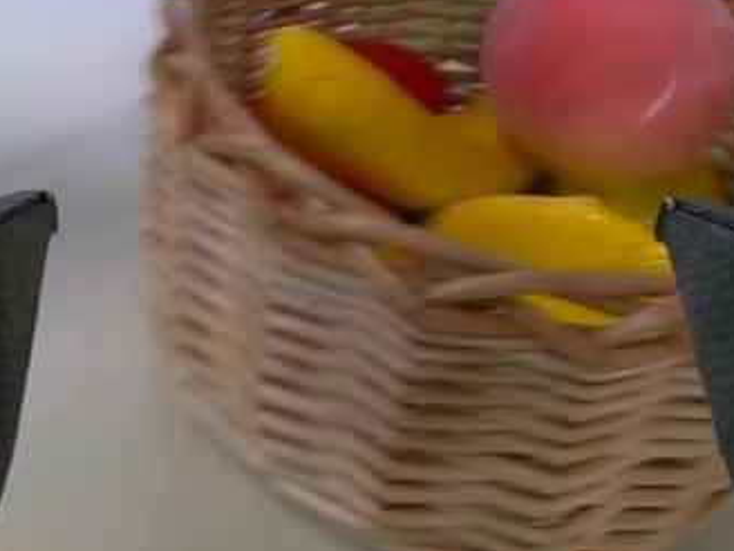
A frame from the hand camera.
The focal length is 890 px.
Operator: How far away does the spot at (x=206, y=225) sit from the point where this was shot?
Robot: about 20.4cm
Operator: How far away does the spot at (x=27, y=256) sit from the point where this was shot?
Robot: about 8.8cm
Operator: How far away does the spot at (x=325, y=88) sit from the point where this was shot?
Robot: about 20.9cm
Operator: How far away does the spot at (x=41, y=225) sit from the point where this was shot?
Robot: about 9.2cm
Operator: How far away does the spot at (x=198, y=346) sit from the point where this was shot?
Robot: about 22.7cm
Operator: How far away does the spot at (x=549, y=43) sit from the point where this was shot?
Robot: about 25.0cm
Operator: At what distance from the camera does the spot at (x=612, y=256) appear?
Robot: about 23.0cm
